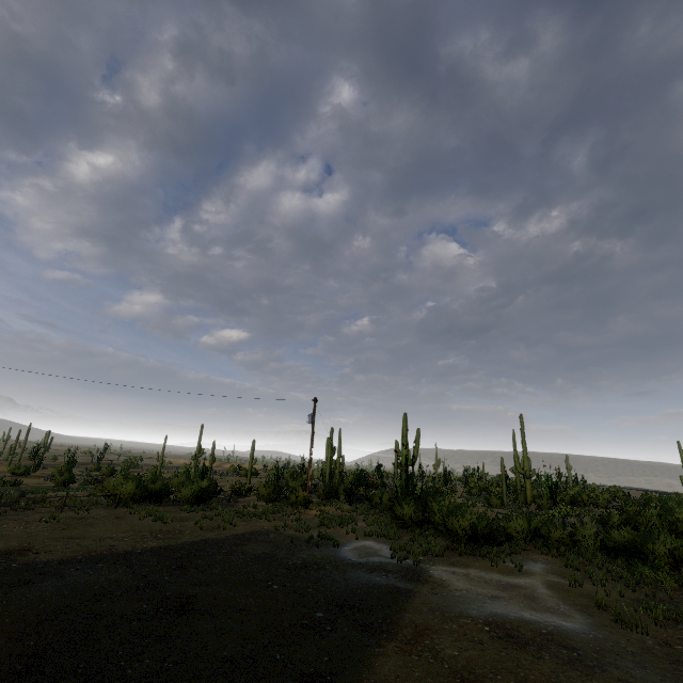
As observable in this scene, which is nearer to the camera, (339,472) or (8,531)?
(8,531)

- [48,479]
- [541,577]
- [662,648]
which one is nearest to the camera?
[662,648]

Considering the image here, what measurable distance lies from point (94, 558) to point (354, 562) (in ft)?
28.3

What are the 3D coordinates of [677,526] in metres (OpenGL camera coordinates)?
(21.71, -11.98, -22.09)

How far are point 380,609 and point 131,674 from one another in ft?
18.7

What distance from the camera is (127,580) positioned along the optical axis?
916 centimetres

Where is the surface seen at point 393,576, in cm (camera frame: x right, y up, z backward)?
(174, -790, -1146)

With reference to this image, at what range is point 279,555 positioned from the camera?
42.1ft

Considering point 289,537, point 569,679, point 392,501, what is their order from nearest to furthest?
point 569,679 < point 289,537 < point 392,501

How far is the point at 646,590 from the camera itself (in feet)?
37.2

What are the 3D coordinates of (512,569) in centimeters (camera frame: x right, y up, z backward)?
(688, -915, -1371)

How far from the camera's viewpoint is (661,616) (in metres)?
8.92

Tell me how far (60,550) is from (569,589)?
17.2 meters

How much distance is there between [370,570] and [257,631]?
236 inches

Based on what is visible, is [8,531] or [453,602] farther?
[8,531]

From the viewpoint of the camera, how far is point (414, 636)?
24.7 feet

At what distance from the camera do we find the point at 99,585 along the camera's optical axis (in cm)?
865

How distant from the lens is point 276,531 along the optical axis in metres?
17.2

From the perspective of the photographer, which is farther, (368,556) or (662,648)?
(368,556)

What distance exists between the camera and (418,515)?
20.1m

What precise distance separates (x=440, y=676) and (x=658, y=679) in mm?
4191

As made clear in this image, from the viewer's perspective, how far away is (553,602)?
10328 mm

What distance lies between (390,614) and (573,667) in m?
3.85
